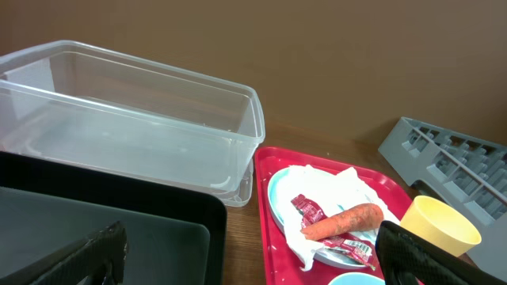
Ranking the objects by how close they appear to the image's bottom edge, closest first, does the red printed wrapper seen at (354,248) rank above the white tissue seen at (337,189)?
yes
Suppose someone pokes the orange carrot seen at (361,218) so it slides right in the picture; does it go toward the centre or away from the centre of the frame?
away from the centre
